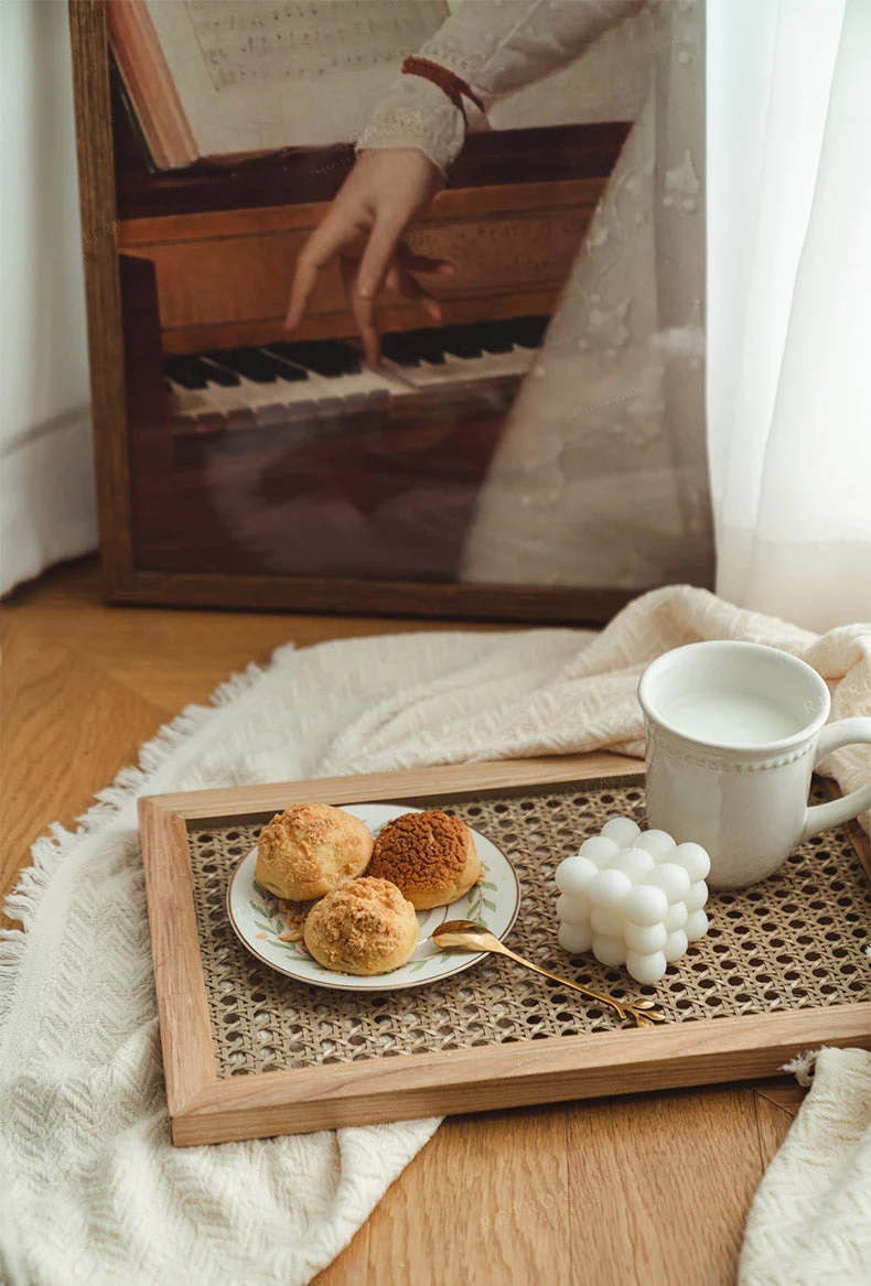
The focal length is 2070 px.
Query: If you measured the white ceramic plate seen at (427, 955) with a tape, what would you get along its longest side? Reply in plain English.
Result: Based on the photo, the length of the white ceramic plate seen at (427, 955) is estimated at 14.0 centimetres.
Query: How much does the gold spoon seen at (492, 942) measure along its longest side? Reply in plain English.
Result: Based on the photo, the length of the gold spoon seen at (492, 942) is estimated at 12.0 centimetres.
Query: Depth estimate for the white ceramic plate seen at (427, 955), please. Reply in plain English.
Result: The camera sees the white ceramic plate seen at (427, 955) at a depth of 100.5 centimetres.
